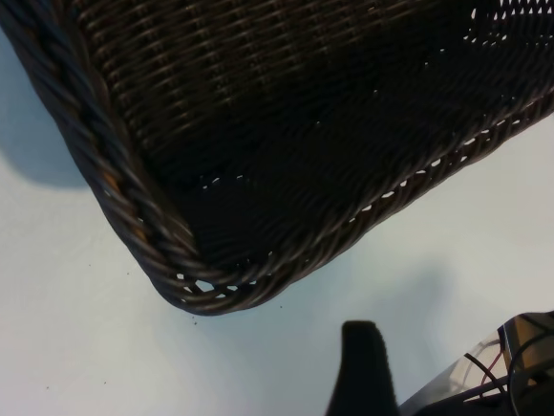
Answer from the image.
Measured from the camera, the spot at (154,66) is 19.1 centimeters away.
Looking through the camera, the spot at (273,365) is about 26.7 centimeters away.
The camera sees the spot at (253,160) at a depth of 21.7 centimeters.
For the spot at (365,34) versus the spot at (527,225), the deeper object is the spot at (527,225).
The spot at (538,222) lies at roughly 36.3 centimeters from the camera.
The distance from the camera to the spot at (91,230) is 20.0 centimeters.
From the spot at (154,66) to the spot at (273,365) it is 16.5 centimeters.
